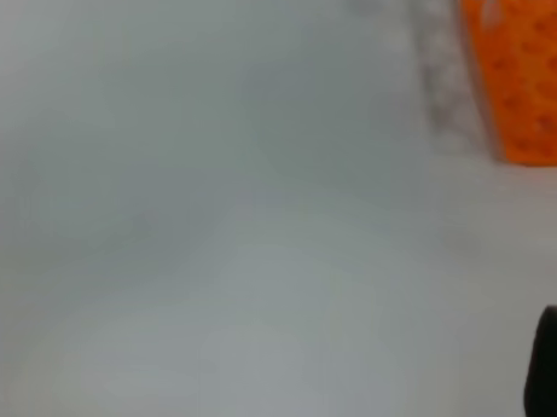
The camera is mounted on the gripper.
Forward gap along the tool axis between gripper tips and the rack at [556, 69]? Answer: 336 mm ahead.
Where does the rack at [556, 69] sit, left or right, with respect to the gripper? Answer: I'd say right.
